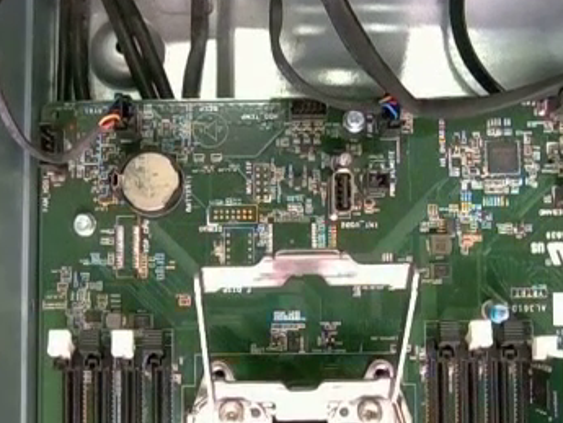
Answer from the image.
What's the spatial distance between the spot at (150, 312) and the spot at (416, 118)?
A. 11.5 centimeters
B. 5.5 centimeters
A
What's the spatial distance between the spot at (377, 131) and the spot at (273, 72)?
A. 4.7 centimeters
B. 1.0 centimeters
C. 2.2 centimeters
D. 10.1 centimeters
A
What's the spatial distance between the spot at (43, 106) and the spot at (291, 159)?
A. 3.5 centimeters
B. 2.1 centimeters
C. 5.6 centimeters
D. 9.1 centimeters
D
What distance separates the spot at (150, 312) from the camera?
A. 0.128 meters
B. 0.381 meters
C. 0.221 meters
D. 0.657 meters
C
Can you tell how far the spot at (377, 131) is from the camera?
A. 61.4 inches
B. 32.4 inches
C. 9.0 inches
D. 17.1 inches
C
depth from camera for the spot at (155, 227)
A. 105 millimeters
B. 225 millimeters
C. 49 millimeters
B
